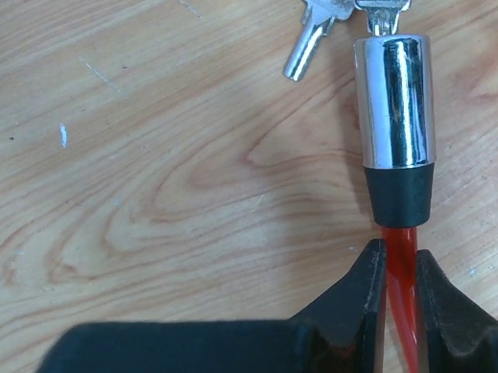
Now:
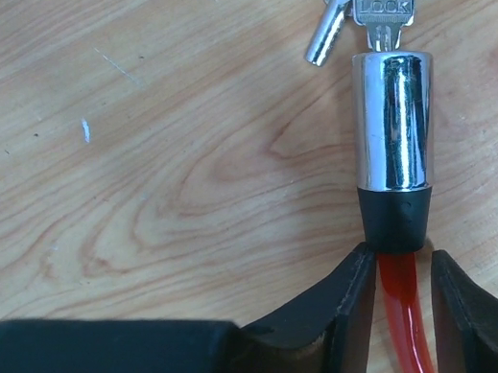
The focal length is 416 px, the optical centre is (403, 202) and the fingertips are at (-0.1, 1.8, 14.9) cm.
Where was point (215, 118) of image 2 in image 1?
[193, 127]
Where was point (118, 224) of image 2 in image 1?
[88, 229]
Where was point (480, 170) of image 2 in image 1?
[446, 183]
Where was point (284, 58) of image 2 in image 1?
[262, 74]
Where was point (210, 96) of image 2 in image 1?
[190, 106]
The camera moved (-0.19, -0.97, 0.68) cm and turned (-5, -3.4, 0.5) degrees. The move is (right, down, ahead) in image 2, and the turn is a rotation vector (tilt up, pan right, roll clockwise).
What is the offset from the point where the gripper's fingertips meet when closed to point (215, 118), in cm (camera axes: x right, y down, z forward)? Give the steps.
In image 1: (193, 127)
Lens distortion: small
Without the rotation = (193, 127) rotated by (5, 3.4, -0.5) degrees = (219, 93)
Parallax in y = 93 - 118 = -25 px
Pixels from centre = 93 - 202 = -109 px
Depth = (focal length * move down - pixels from centre * move ahead) / parallax = (416 * (-0.97) - (-109) * 0.68) / (-25) = (-403.52 - (-74.12)) / (-25) = -329.4 / (-25) = 13.2 cm
Right of the camera = (x - centre x) * depth / focal length = (215 - 403) * 13.2 / 416 = -6.0 cm
Down from the camera = (y - centre y) * depth / focal length = (118 - 202) * 13.2 / 416 = -2.7 cm
Offset = (right, down, depth) - fingertips = (-6.0, -2.7, 13.2) - (-0.1, 1.8, 14.9) = (-5.9, -4.5, -1.7) cm
Would closing now pinch that exact spot? no
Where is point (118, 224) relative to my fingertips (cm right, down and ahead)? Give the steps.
In image 1: (88, 229)
Lens distortion: small
Without the rotation = (88, 229) rotated by (5, 3.4, -0.5) degrees = (126, 195)
Parallax in y = 195 - 224 = -29 px
Pixels from centre = 195 - 202 = -7 px
Depth = (focal length * move down - pixels from centre * move ahead) / parallax = (416 * (-0.97) - (-7) * 0.68) / (-29) = (-403.52 - (-4.76)) / (-29) = -398.76 / (-29) = 13.8 cm
Right of the camera = (x - centre x) * depth / focal length = (118 - 403) * 13.8 / 416 = -9.5 cm
Down from the camera = (y - centre y) * depth / focal length = (224 - 202) * 13.8 / 416 = 0.7 cm
Offset = (right, down, depth) - fingertips = (-9.5, 0.7, 13.8) - (-0.1, 1.8, 14.9) = (-9.4, -1.1, -1.1) cm
Would closing now pinch that exact spot? no
